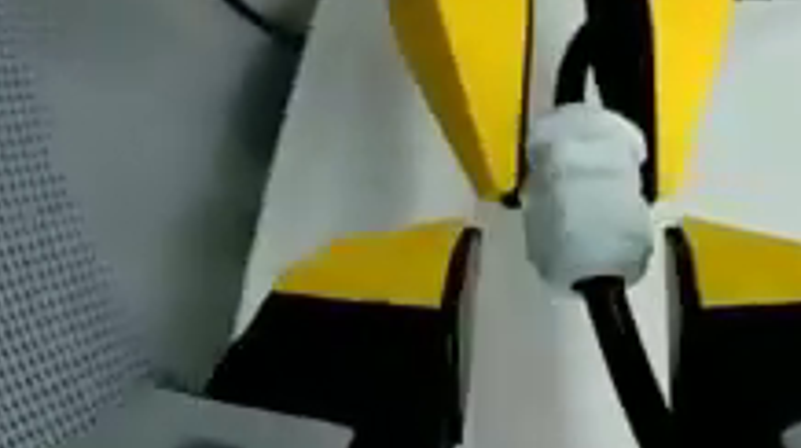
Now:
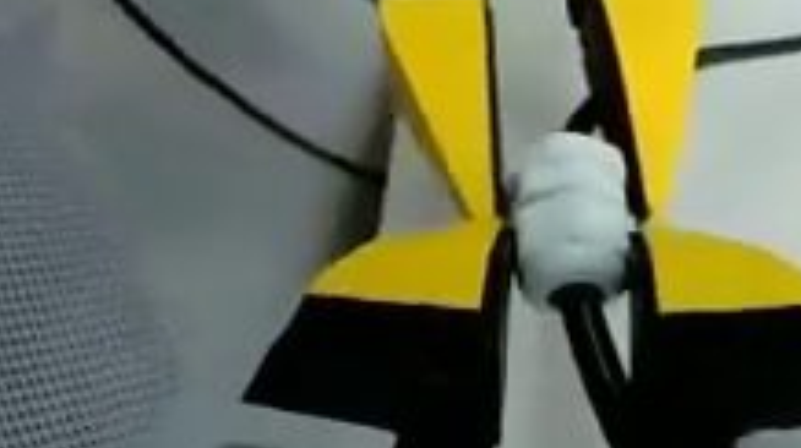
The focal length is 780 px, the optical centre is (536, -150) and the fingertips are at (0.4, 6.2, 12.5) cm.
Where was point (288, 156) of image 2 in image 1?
[208, 5]
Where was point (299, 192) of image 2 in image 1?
[214, 47]
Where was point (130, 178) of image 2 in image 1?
[41, 1]
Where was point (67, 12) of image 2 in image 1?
out of view
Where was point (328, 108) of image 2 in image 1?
out of view
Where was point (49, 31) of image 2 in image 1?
out of view
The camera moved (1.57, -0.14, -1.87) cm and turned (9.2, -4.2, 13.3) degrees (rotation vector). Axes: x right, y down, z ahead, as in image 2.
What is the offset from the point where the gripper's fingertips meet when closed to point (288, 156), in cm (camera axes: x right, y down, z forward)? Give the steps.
In image 1: (208, 5)
Lens distortion: too large to triangulate
Depth: about 28.0 cm
Right of the camera: about -9.8 cm
Down from the camera: about 12.1 cm
From the fingertips = (right, down, depth) - fingertips = (-9.8, 12.1, 28.0) - (0.4, 6.2, 12.5) = (-10.2, 5.9, 15.5) cm
If I closed now, would that point be between the fingertips? no
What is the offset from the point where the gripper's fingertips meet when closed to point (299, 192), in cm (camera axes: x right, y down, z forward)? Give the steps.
In image 1: (214, 47)
Lens distortion: too large to triangulate
Depth: about 27.1 cm
Right of the camera: about -9.2 cm
Down from the camera: about 13.2 cm
From the fingertips = (right, down, depth) - fingertips = (-9.2, 13.2, 27.1) - (0.4, 6.2, 12.5) = (-9.6, 7.0, 14.6) cm
If I closed now, would that point be between the fingertips? no
